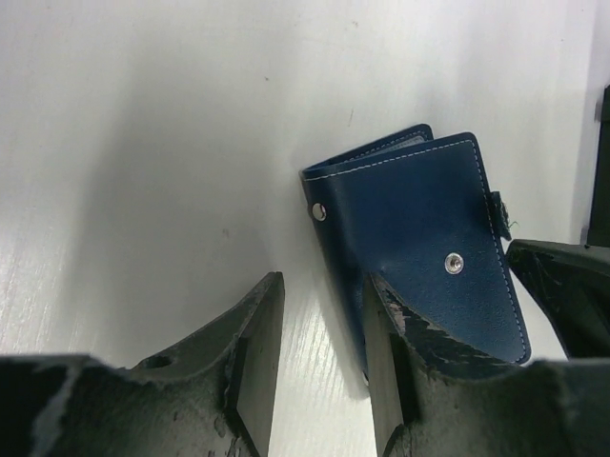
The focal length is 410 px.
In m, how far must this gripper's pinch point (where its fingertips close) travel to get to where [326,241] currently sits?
0.016

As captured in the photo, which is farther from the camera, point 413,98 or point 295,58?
point 413,98

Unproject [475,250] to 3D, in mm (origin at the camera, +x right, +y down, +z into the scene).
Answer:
(72, 10, 171)

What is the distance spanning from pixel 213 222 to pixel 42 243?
49 mm

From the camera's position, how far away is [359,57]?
0.171 m

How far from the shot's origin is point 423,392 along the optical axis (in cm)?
5.7

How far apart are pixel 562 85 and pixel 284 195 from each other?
212 millimetres

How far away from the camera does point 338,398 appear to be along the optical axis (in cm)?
16.9

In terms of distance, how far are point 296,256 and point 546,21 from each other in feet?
0.719

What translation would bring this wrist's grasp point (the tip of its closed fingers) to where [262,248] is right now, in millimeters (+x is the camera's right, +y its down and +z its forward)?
(-22, -12, 1)

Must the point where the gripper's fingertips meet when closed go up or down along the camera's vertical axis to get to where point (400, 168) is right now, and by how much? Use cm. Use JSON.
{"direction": "up", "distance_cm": 4.2}

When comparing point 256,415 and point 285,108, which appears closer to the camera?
point 256,415

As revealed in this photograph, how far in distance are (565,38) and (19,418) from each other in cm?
31.9

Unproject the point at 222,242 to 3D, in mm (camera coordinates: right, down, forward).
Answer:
(-28, 5, 143)

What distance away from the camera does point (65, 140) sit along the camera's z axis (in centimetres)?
12.0

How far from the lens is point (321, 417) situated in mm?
165

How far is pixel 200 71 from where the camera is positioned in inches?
5.45

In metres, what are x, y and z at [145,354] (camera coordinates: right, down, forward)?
(-0.050, 0.040, 0.131)

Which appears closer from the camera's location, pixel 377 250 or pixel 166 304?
pixel 166 304

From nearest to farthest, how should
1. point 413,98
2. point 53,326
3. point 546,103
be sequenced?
point 53,326, point 413,98, point 546,103

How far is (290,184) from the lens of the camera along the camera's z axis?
0.156 meters

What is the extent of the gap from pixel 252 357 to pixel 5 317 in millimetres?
75

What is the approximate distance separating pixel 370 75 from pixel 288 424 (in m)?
0.145

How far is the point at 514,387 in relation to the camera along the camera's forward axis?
0.036 meters

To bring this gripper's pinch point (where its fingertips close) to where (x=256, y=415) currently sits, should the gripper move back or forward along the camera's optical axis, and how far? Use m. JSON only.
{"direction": "back", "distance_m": 0.059}

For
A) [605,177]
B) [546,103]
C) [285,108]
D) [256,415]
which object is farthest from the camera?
[605,177]

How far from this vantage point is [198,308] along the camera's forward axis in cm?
13.9
